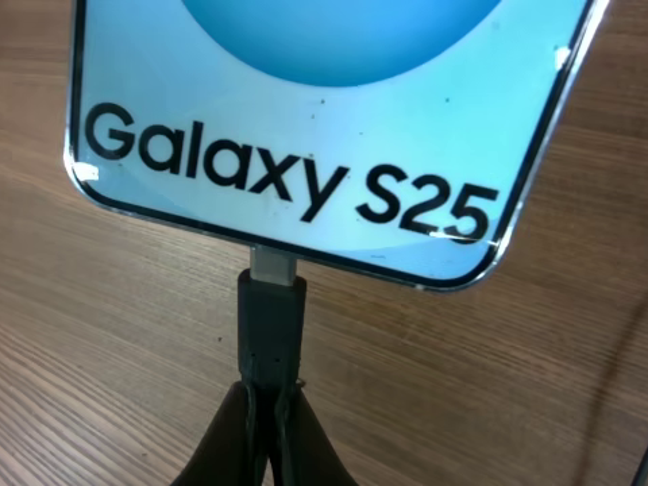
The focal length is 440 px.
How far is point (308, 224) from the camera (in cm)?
6.8
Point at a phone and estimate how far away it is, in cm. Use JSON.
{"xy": [317, 128], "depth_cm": 6.5}
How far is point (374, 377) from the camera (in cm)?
27.7
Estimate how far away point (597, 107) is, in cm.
26.8
